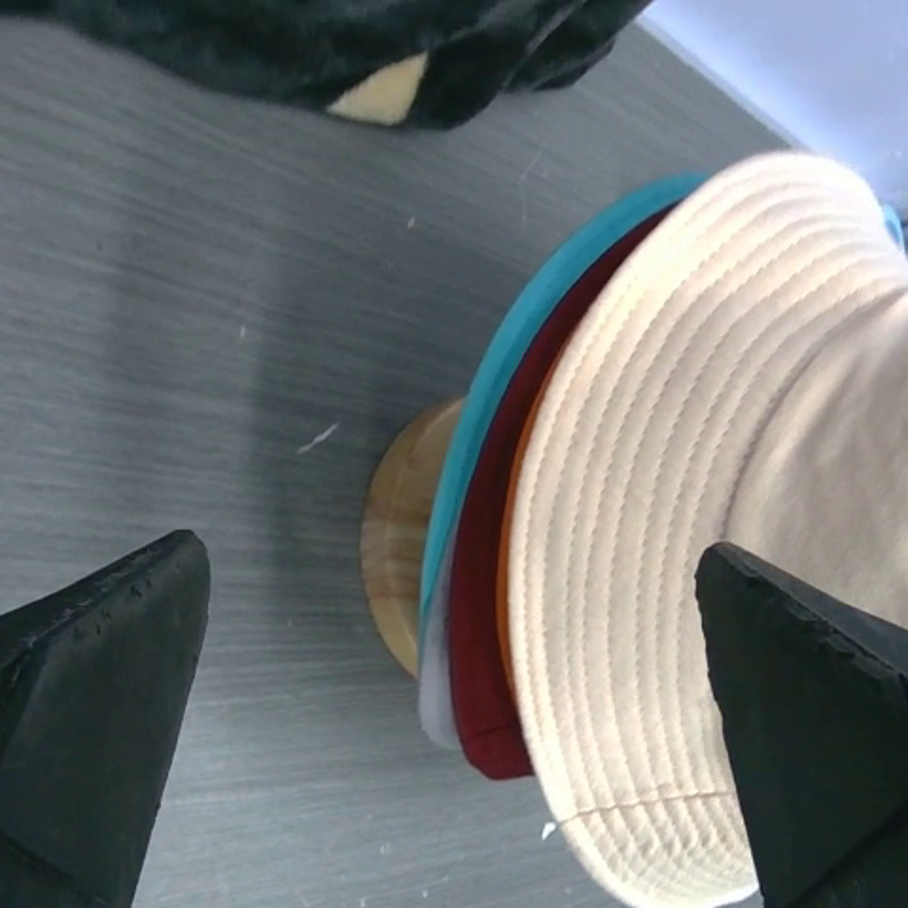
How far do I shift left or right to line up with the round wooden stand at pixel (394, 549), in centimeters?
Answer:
Left: 2.7 centimeters.
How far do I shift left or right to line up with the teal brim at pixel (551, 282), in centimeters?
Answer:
Right: 3.0 centimeters.
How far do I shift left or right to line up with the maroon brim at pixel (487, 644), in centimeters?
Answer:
Right: 1.0 centimeters.
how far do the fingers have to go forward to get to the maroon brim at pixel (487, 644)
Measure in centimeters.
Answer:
3.6 centimeters.
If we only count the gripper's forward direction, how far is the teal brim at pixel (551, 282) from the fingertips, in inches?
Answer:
4.6 inches.
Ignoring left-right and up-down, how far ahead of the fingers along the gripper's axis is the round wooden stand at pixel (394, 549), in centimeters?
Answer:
11.7 centimeters.
